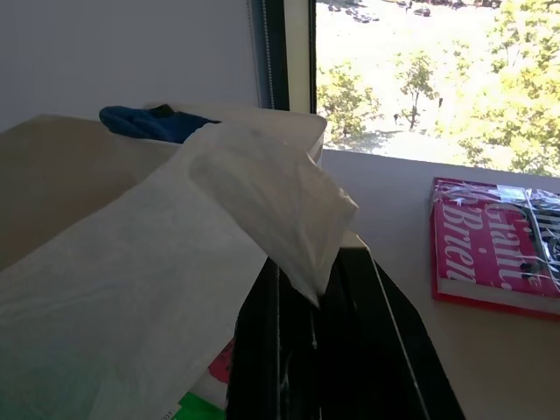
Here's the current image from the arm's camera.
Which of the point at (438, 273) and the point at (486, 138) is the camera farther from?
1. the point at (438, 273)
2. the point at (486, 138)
2. the point at (486, 138)
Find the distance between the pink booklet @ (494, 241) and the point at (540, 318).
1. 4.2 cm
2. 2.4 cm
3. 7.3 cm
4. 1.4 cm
3. 7.3 cm
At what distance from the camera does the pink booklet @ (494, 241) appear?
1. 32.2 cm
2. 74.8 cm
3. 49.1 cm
1. 32.2 cm
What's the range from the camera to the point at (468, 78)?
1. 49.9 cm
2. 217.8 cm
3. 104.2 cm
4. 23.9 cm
3. 104.2 cm
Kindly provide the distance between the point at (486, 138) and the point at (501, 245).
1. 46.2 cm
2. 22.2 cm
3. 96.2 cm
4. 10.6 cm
3. 96.2 cm
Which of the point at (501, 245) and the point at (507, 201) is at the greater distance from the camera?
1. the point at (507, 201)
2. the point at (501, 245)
1. the point at (507, 201)
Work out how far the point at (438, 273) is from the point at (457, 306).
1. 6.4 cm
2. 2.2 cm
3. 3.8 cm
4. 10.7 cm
3. 3.8 cm
